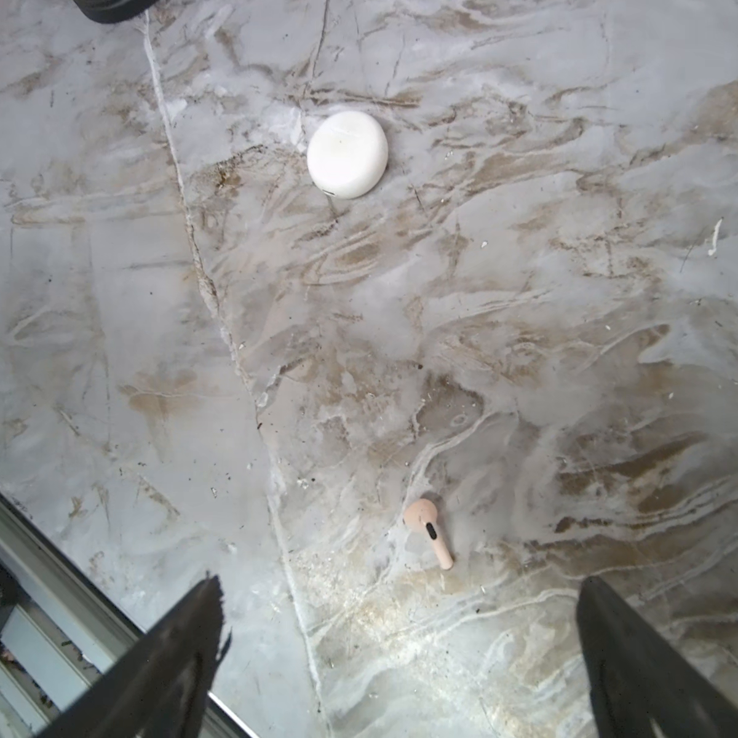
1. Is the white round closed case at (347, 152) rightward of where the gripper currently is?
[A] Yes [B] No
[B] No
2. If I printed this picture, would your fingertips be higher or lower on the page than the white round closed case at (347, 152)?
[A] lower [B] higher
[A] lower
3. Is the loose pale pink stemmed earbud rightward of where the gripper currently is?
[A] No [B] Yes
[B] Yes
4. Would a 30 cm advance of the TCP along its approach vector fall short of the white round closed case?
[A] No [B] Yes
[A] No
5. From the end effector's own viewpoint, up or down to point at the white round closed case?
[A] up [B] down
[A] up
